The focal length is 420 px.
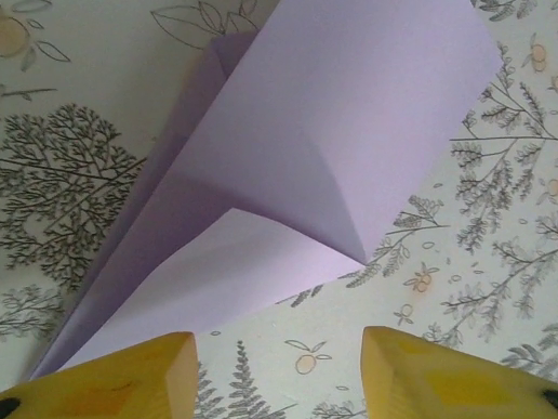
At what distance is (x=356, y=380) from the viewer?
18.2 cm

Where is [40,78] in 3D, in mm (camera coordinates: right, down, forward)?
(-76, -42, 130)

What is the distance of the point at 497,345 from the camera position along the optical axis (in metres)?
0.21

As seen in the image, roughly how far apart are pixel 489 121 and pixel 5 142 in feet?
0.66

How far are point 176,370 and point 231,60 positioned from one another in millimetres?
113

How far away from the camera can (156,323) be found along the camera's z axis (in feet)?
0.48

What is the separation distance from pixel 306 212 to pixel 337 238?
21 mm

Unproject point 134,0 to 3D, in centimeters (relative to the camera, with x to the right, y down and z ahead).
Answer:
(-4.9, -7.1, 13.9)

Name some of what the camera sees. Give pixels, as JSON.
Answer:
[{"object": "sheet", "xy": [323, 140]}]

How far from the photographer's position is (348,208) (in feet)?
0.55

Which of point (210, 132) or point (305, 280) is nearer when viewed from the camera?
point (210, 132)

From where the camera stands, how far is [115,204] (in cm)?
14.1

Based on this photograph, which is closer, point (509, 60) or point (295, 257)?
point (295, 257)

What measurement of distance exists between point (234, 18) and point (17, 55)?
0.07 m

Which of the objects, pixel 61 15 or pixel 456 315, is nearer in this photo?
pixel 61 15

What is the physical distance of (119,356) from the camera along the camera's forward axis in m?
0.08

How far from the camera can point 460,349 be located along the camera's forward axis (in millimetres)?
203

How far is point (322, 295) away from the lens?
0.569 ft
